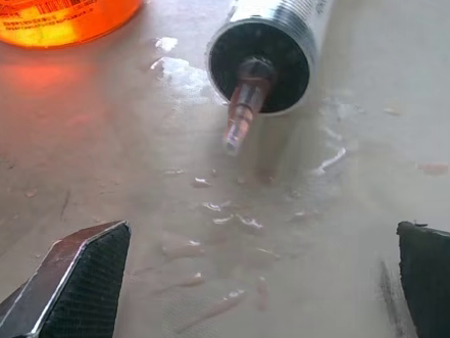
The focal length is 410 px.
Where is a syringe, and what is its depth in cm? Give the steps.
Location: (264, 50)
Opposite edges: (209, 44), (314, 71)
Span in pixels = √((314 − 209)² + (71 − 44)²) = 108 px
True span ≈ 3.3 cm
Distance = focal length × true span / span in pixels = 410 × 3.3 / 108 = 12.5 cm
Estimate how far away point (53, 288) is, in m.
0.066
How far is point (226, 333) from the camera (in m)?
0.101
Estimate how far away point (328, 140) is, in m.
0.137
